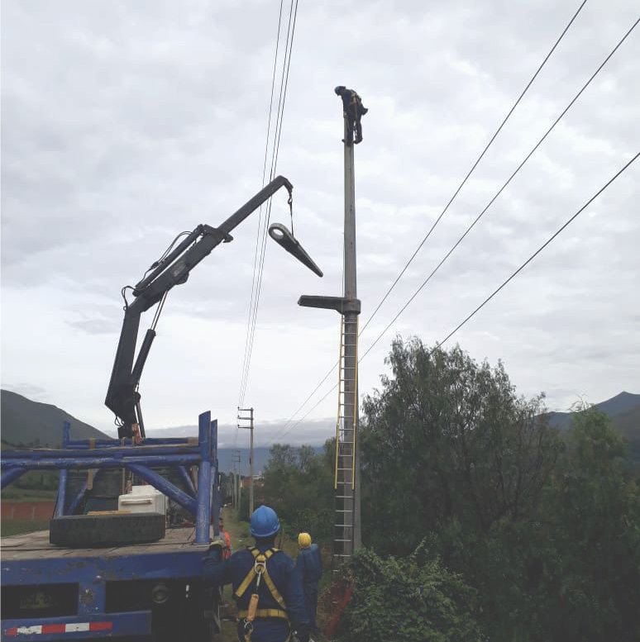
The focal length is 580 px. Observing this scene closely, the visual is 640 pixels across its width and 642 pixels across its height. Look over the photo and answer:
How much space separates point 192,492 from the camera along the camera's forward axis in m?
9.10

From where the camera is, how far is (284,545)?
23.8 meters

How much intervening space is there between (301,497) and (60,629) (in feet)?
106

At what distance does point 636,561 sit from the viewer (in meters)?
13.4

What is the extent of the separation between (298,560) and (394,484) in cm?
1419

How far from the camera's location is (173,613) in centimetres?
554

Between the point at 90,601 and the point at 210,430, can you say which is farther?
the point at 210,430

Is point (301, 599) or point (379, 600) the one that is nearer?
point (301, 599)

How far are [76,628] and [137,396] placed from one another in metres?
7.58

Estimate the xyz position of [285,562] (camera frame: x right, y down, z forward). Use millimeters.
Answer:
(-251, 1769, 4262)

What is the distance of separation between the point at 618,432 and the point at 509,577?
5.35 metres

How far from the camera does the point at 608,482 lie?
1477 centimetres

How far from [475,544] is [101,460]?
12.4m

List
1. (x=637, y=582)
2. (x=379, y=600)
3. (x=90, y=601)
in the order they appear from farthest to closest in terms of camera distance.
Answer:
1. (x=637, y=582)
2. (x=379, y=600)
3. (x=90, y=601)

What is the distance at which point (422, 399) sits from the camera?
18250mm

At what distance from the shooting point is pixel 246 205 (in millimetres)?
14180

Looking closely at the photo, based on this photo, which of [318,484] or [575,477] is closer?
[575,477]

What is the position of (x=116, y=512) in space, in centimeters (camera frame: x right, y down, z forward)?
(-247, 233, 705)

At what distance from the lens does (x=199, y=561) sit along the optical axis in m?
5.56

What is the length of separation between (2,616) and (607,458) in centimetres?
1518

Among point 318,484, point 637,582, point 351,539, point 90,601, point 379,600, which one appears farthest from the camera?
point 318,484

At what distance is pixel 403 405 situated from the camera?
1848 centimetres

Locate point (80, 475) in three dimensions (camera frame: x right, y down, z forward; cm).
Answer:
(-375, 242, 911)
